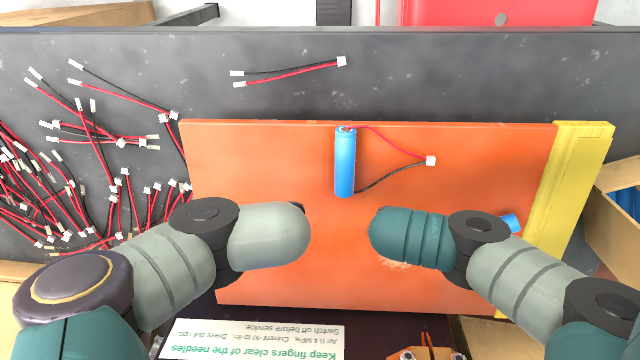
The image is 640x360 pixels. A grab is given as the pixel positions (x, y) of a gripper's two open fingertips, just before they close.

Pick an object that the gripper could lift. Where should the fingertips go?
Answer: [[318, 158], [371, 160]]

